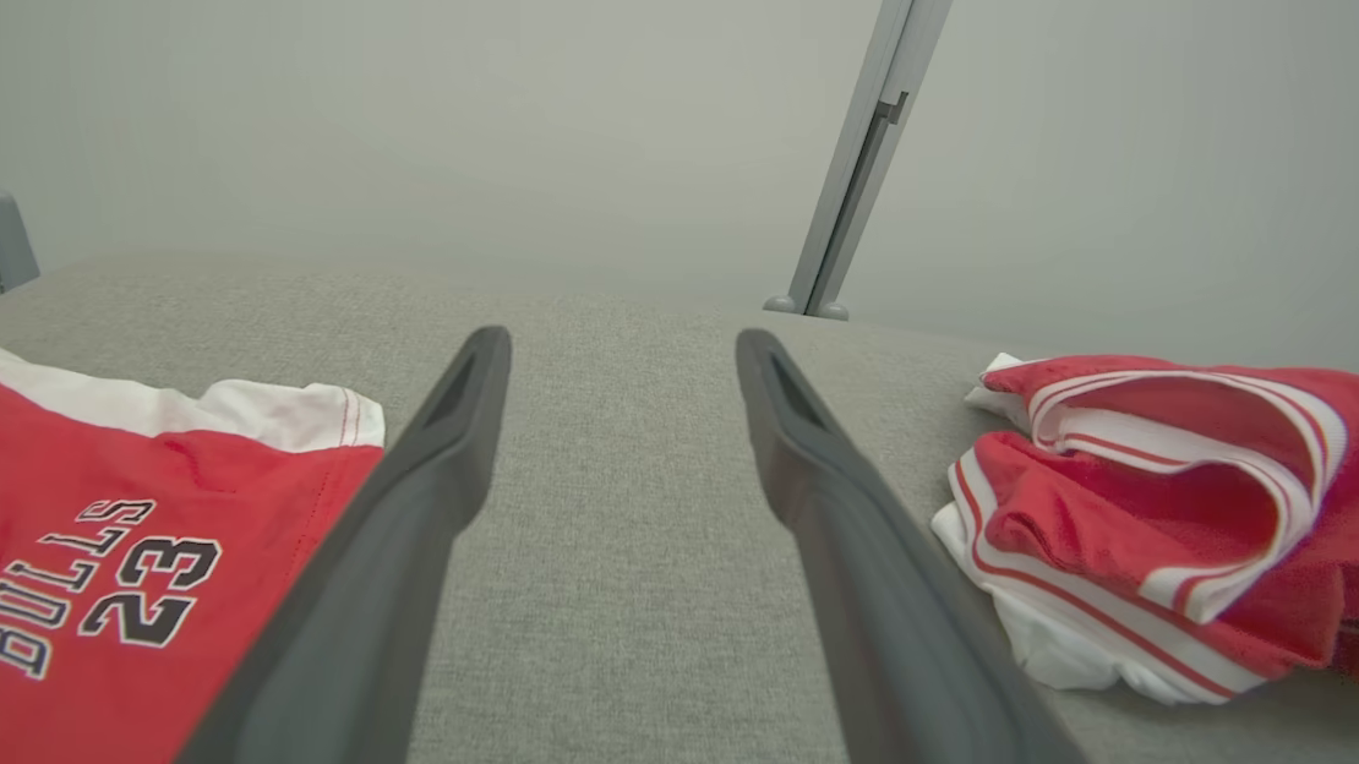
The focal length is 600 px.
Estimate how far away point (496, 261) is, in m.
0.738
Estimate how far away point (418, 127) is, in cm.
66.3
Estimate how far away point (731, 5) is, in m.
0.608
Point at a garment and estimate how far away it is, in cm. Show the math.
Pixel: (1183, 507)
Endpoints: (1182, 365), (1182, 702)
Size in pixels = 702 - 365 = 337 px
Physical size ≈ 11.8 cm
Distance from the camera = focal length * physical size / size in pixels = 600 * 11.8 / 337 = 21.0 cm
